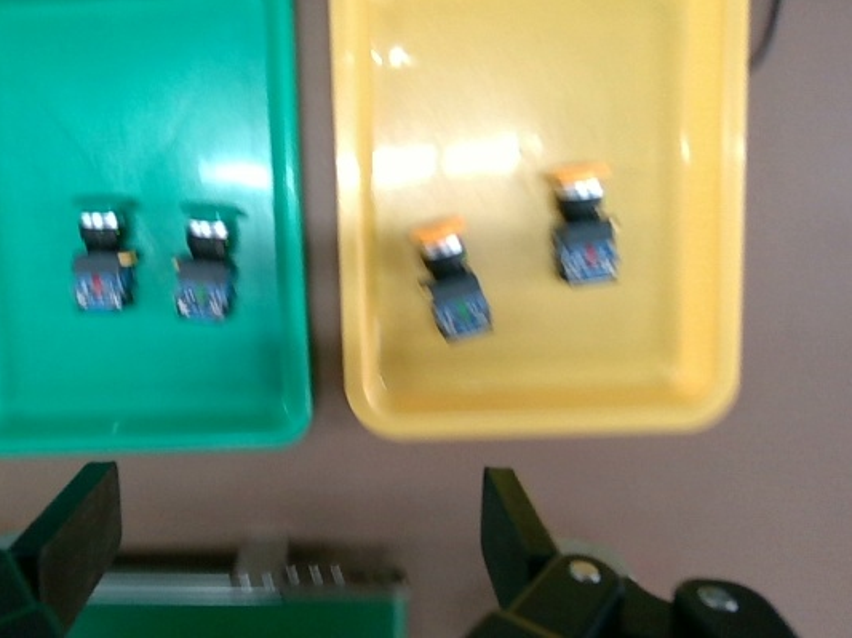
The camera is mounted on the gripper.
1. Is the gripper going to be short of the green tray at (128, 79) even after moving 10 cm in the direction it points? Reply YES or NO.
YES
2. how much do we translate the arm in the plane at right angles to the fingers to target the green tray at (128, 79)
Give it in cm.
14.0 to the left, 15.2 up
